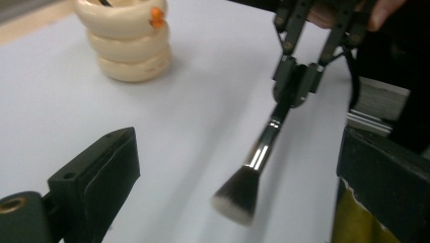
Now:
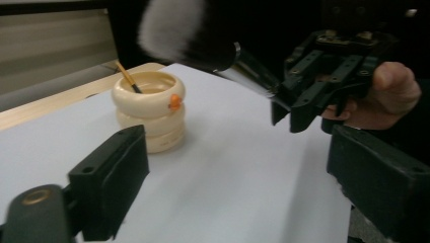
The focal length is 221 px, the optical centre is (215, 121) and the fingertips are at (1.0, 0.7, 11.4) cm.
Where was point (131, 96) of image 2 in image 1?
[101, 12]
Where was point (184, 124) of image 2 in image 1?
[169, 47]
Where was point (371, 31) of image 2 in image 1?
out of view
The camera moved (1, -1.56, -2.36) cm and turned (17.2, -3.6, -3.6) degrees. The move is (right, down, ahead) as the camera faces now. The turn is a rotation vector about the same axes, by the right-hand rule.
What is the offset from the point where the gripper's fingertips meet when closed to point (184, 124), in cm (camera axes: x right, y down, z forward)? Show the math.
In image 1: (169, 47)
Lens distortion: small
Without the rotation = (169, 47) rotated by (-17.2, 3.6, 3.6) degrees = (188, 114)
Disparity in y = 114 - 124 = -10 px
Pixels from centre = 114 - 121 = -7 px
Depth = (focal length * move down - pixels from centre * move ahead) / disparity = (221 * (-1.56) - (-7) * (-2.36)) / (-10) = (-344.76 - 16.52) / (-10) = -361.28 / (-10) = 36.1 cm
Right of the camera = (x - centre x) * depth / focal length = (184 - 215) * 36.1 / 221 = -5.1 cm
Down from the camera = (y - centre y) * depth / focal length = (124 - 121) * 36.1 / 221 = 0.5 cm
Offset = (right, down, depth) - fingertips = (-5.1, 0.5, 36.1) - (1.0, 0.7, 11.4) = (-6.1, -0.2, 24.7) cm
Between the fingers? no
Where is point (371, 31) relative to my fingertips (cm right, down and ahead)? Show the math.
In image 1: out of view, so can't triangulate
Depth by eye ≈ 18.5 cm
Right of the camera ≈ 13.3 cm
Down from the camera ≈ -7.6 cm
Offset = (right, down, depth) - fingertips = (13.3, -7.6, 18.5) - (1.0, 0.7, 11.4) = (12.3, -8.3, 7.1) cm
Between the fingers? no
